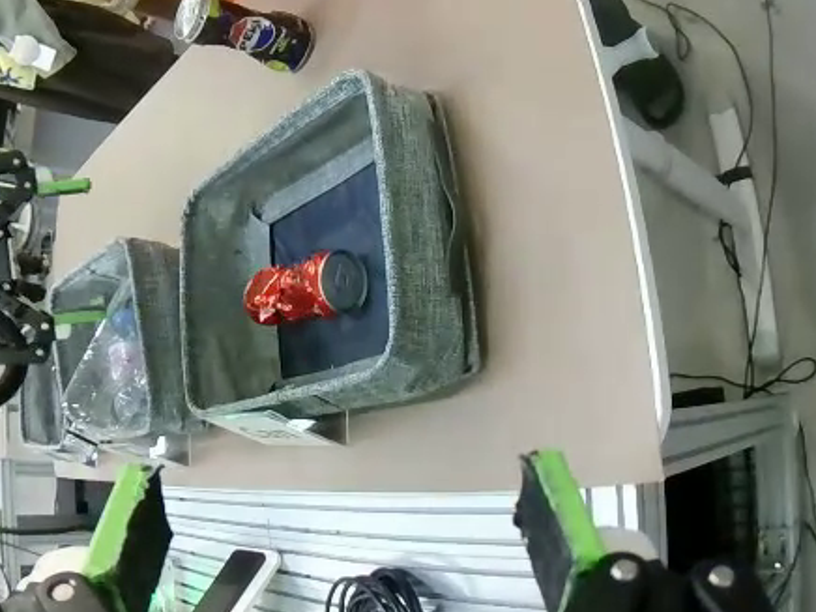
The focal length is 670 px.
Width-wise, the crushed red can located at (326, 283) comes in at 4.8 cm.
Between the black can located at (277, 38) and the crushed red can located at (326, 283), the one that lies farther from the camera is the black can.
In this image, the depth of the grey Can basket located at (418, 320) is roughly 41.9 cm.
